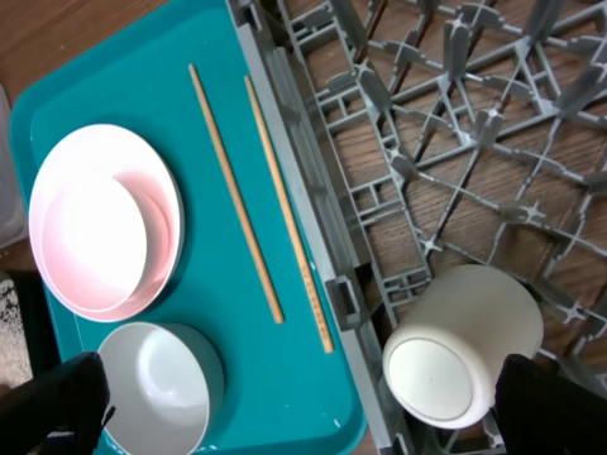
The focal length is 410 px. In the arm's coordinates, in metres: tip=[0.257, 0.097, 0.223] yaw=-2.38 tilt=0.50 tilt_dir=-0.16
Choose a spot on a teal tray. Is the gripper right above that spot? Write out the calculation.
Teal tray: pixel (291, 412)
Spot straight below the gripper: (396, 263)
Gap right in the image ≈ -0.085 m
Gap up in the image ≈ -0.131 m
Image right, in the arm's axes = (cos(yaw), sin(yaw)) = (cos(-2.38), sin(-2.38)) = (-0.724, -0.690)
Image up, in the arm's axes = (-sin(yaw), cos(yaw)) = (0.690, -0.724)
Move = gap right × image right + gap up × image up = -0.085 × (-0.724, -0.690) + (-0.131) × (0.690, -0.724) = (-0.029, 0.153) m
Goal = tip + move = (0.257, 0.097) + (-0.029, 0.153) = (0.228, 0.250) m
Distance to move = √((-0.029)² + 0.153²) = 0.156 m
Lined up (within 0.02 m)? 0.156 ≥ 0.02, so no
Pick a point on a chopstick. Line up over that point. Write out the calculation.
Chopstick: pixel (195, 77)
Spot straight below the gripper: (396, 263)
Gap right in the image ≈ -0.178 m
Gap up in the image ≈ 0.158 m
Image right, in the arm's axes = (cos(yaw), sin(yaw)) = (cos(-2.38), sin(-2.38)) = (-0.724, -0.690)
Image up, in the arm's axes = (-sin(yaw), cos(yaw)) = (0.690, -0.724)
Move = gap right × image right + gap up × image up = -0.178 × (-0.724, -0.690) + 0.158 × (0.690, -0.724) = (0.238, 0.008) m
Goal = tip + move = (0.257, 0.097) + (0.238, 0.008) = (0.495, 0.105) m
Distance to move = √(0.238² + 0.008²) = 0.238 m
Lined up before moving (within 0.02 m)? 0.238 ≥ 0.02, so no
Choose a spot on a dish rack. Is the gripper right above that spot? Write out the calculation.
Dish rack: pixel (476, 90)
Spot straight below the gripper: (396, 263)
Gap right in the image ≈ 0.054 m
Gap up in the image ≈ 0.124 m
Image right, in the arm's axes = (cos(yaw), sin(yaw)) = (cos(-2.38), sin(-2.38)) = (-0.724, -0.690)
Image up, in the arm's axes = (-sin(yaw), cos(yaw)) = (0.690, -0.724)
Move = gap right × image right + gap up × image up = 0.054 × (-0.724, -0.690) + 0.124 × (0.690, -0.724) = (0.046, -0.127) m
Goal = tip + move = (0.257, 0.097) + (0.046, -0.127) = (0.303, -0.030) m
Distance to move = √(0.046² + (-0.127)²) = 0.135 m
Lined up (within 0.02 m)? 0.135 ≥ 0.02, so no
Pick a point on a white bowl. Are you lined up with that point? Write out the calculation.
White bowl: pixel (91, 264)
Spot straight below the gripper: (396, 263)
Gap right in the image ≈ -0.289 m
Gap up in the image ≈ -0.013 m
Image right, in the arm's axes = (cos(yaw), sin(yaw)) = (cos(-2.38), sin(-2.38)) = (-0.724, -0.690)
Image up, in the arm's axes = (-sin(yaw), cos(yaw)) = (0.690, -0.724)
Move = gap right × image right + gap up × image up = -0.289 × (-0.724, -0.690) + (-0.013) × (0.690, -0.724) = (0.200, 0.209) m
Goal = tip + move = (0.257, 0.097) + (0.200, 0.209) = (0.457, 0.306) m
Distance to move = √(0.200² + 0.209²) = 0.289 m
Lined up (within 0.02 m)? 0.289 ≥ 0.02, so no
